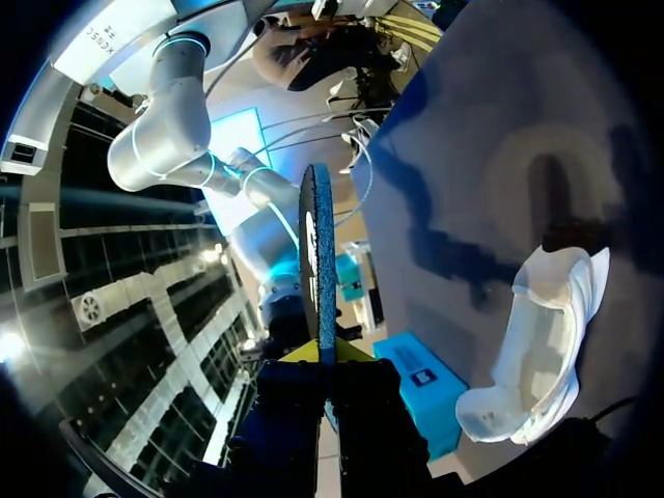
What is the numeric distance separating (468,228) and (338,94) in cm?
167.5

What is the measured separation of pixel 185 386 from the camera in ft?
12.051

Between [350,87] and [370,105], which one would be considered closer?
[350,87]

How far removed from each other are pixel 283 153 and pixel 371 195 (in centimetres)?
153.2

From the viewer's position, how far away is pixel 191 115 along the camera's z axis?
0.220 m

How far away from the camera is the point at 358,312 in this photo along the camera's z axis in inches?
78.47

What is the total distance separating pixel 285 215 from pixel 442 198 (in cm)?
28.4

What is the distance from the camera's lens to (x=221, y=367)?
533.6 centimetres

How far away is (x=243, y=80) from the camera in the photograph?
1.712 meters

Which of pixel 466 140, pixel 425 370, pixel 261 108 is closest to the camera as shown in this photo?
pixel 466 140

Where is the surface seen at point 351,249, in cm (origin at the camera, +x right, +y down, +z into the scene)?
(18.1, -4.1, 189.6)

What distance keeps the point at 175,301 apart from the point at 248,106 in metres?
4.939

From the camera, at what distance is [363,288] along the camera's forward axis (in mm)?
1734

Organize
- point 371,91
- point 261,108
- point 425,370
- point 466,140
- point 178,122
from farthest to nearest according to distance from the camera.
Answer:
point 261,108
point 371,91
point 425,370
point 466,140
point 178,122

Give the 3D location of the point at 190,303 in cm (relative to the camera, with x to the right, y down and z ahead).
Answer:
(-383.4, 135.0, 504.0)

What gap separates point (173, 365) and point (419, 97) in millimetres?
5784

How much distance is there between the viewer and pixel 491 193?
0.770 feet

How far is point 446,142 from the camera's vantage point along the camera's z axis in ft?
0.959

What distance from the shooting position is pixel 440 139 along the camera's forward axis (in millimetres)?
304

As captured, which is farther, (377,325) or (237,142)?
(377,325)

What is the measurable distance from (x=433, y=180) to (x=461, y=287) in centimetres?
21.4

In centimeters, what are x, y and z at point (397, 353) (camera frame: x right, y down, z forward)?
(20.3, 29.7, 59.0)

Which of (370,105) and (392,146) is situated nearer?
(392,146)
